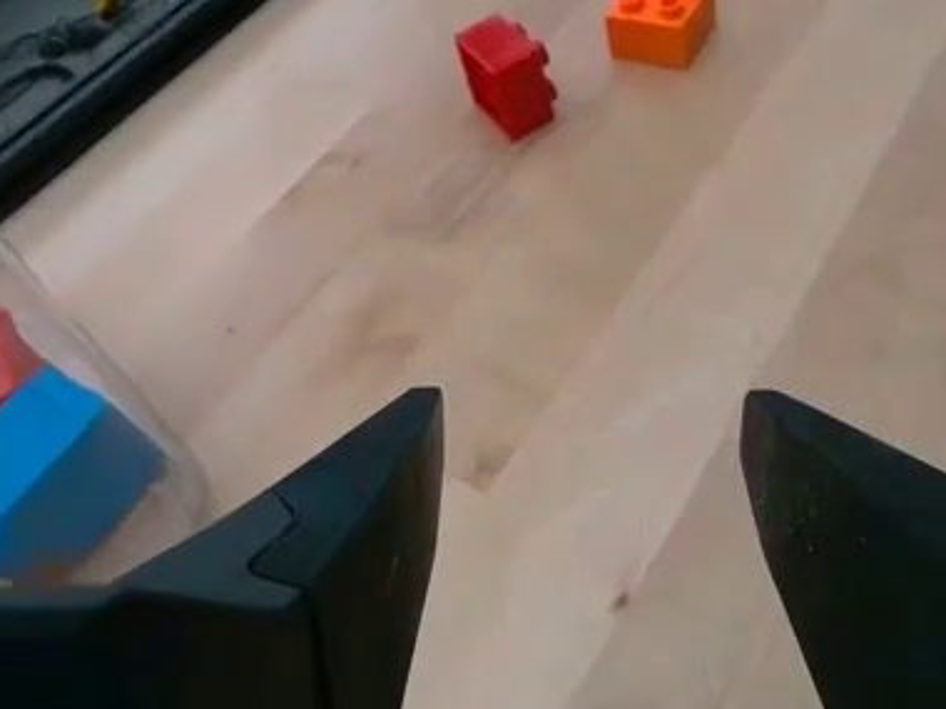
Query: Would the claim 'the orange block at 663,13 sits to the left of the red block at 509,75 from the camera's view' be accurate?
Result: No.
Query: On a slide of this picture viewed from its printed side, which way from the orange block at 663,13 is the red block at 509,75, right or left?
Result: Left.
